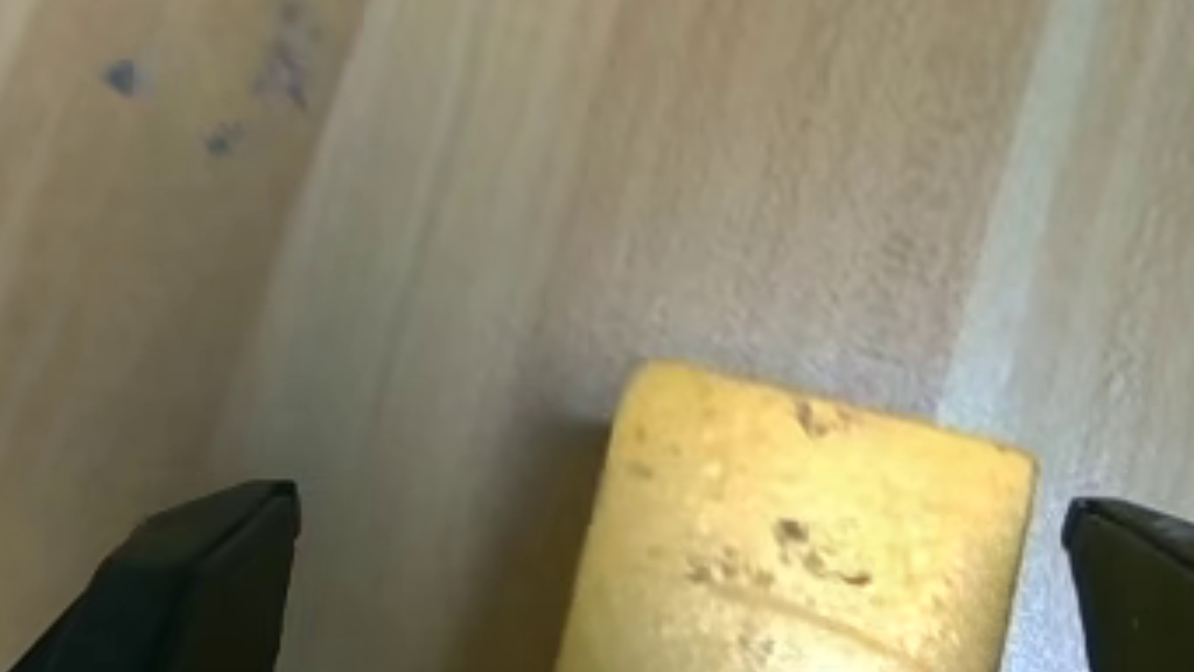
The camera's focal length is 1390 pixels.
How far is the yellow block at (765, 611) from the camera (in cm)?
12.5
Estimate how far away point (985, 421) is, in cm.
16.7
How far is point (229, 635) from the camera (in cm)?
10.5
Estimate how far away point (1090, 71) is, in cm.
17.3
